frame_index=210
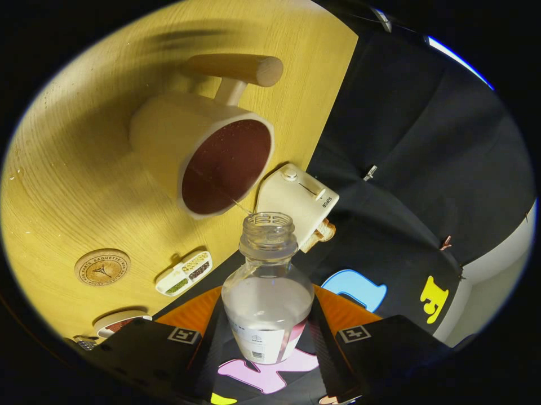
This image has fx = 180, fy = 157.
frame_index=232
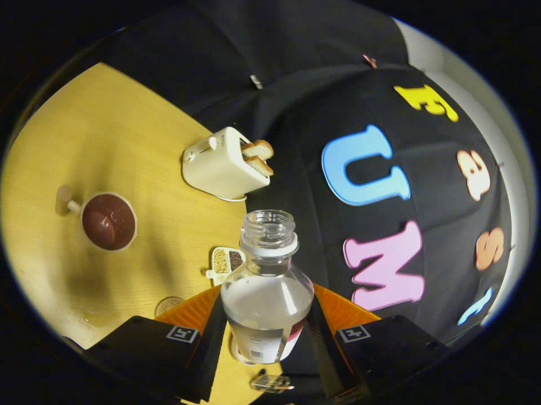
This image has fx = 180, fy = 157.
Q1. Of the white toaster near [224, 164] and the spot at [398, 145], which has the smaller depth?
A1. the white toaster near [224, 164]

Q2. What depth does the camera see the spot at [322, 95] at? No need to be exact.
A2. 73 cm

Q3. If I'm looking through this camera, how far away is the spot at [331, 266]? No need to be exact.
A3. 56 cm

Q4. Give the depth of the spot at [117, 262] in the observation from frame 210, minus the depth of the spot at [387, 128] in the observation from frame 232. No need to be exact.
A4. -41 cm

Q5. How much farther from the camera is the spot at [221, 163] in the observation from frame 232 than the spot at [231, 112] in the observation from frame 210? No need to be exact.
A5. 30 cm

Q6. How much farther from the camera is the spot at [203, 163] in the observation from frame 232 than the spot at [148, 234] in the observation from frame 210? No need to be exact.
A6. 19 cm

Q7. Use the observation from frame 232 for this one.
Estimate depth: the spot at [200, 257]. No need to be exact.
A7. 38 cm

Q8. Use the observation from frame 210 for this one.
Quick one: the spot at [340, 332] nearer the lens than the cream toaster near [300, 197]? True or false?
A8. true

